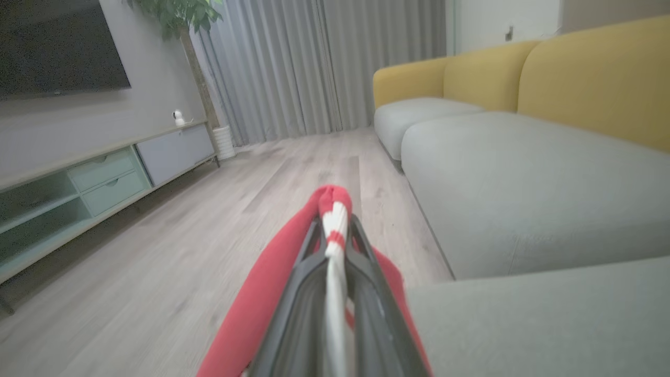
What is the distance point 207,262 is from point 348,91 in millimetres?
2826

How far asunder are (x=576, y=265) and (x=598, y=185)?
7.62 inches

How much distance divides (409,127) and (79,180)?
72.85 inches

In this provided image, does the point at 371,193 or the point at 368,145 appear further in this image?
the point at 368,145

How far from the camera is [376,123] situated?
2356 mm

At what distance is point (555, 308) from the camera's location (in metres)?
0.268

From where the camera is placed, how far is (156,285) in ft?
3.394

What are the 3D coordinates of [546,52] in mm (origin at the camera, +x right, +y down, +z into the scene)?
(927, -655, 1088)

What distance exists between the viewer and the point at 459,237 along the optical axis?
624 millimetres

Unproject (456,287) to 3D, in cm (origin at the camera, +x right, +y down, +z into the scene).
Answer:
(15.5, 11.3, 32.9)

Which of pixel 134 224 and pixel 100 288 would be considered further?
pixel 134 224

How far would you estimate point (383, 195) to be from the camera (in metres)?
1.447

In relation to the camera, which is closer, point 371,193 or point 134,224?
point 371,193

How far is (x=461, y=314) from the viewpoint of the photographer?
285 millimetres

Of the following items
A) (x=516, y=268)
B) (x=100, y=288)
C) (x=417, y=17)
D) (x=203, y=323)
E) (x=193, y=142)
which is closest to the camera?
(x=516, y=268)

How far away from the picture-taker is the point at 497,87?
146.1 cm

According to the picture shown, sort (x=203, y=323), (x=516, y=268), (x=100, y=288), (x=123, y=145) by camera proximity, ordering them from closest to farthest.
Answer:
(x=516, y=268) < (x=203, y=323) < (x=100, y=288) < (x=123, y=145)

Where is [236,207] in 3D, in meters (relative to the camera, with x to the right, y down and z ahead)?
(-0.636, 0.046, 1.637)

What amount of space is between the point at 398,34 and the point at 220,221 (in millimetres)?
2944

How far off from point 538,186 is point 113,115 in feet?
8.387

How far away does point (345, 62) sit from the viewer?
123.78 inches

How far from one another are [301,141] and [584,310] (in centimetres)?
318.8

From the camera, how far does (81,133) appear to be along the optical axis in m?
1.616
